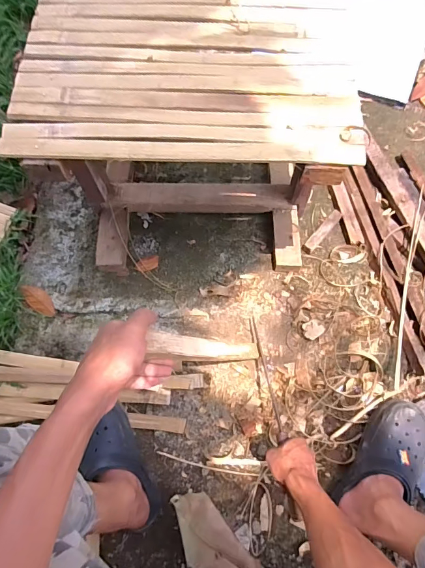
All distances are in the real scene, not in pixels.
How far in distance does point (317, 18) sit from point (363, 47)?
0.540 meters

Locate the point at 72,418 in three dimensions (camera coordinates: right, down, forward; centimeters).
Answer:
(-12.5, 12.0, 33.7)

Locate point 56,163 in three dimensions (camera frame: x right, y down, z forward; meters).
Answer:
(-0.217, -0.166, 0.538)

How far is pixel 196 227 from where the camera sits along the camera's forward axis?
0.917 metres

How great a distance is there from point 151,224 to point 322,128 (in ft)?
1.619

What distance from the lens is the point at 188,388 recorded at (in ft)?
2.553

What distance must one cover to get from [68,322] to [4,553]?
58.3 cm

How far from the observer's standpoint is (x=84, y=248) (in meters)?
0.897

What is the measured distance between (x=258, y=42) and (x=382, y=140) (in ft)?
1.744

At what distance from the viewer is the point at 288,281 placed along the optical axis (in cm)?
84.8

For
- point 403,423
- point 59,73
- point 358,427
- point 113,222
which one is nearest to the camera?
point 59,73

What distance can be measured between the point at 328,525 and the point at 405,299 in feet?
1.663

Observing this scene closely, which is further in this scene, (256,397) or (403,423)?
(256,397)

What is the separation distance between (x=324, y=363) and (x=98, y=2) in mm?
769

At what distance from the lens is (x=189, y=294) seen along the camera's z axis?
2.773ft

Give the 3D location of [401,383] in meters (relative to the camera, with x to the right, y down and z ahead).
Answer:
(0.391, 0.207, 0.769)

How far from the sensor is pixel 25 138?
0.533 m

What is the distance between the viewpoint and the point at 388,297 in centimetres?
81.2

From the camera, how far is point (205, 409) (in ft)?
2.622

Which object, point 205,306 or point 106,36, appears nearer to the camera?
point 106,36

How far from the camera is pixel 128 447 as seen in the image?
29.08 inches

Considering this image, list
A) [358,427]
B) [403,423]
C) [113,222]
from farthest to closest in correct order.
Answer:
[113,222]
[358,427]
[403,423]

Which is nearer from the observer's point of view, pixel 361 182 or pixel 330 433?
pixel 330 433
